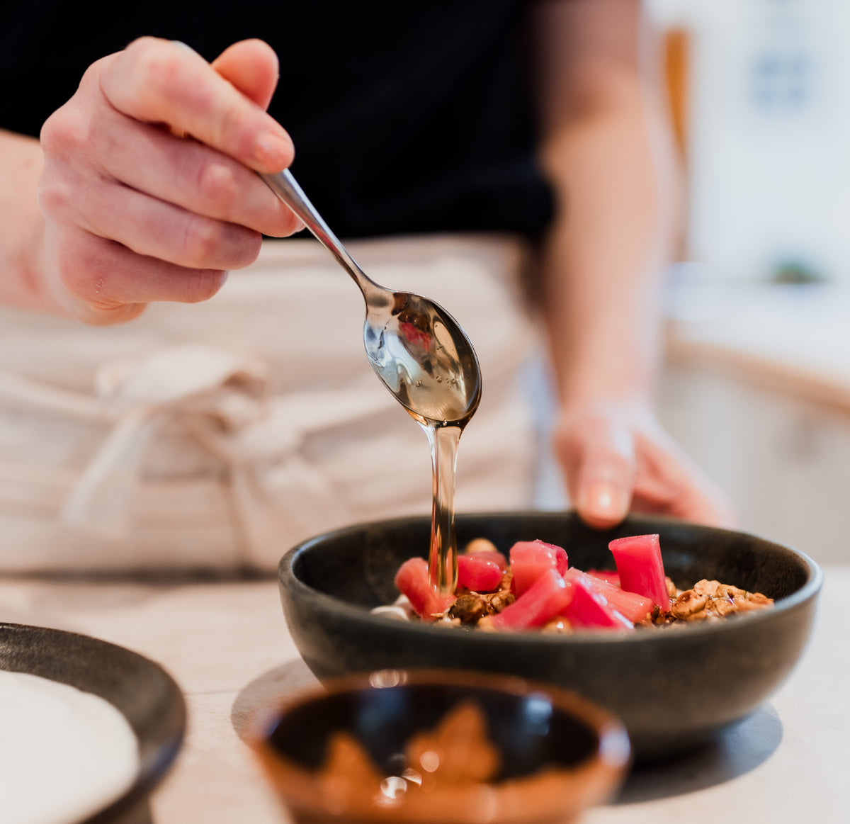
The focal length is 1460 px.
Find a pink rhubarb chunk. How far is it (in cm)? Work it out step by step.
Position in the image: (535, 604)
Edges: (494, 628), (569, 583)
Size in the image = √((569 − 494)² + (628 − 583)²) = 87 px
Actual size ≈ 2.9 cm
Depth = focal length × actual size ÷ size in the image = 1460 × 2.9 ÷ 87 = 48.7 cm
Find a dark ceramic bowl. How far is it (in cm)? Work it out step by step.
Position in the image: (589, 665)
Edges: (283, 593), (802, 644)
Size in the image = √((802 − 283)² + (644 − 593)²) = 521 px
Actual size ≈ 16.0 cm
Depth = focal length × actual size ÷ size in the image = 1460 × 16.0 ÷ 521 = 44.8 cm
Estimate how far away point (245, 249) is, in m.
0.510
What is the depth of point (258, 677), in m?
0.562
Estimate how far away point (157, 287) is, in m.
0.536
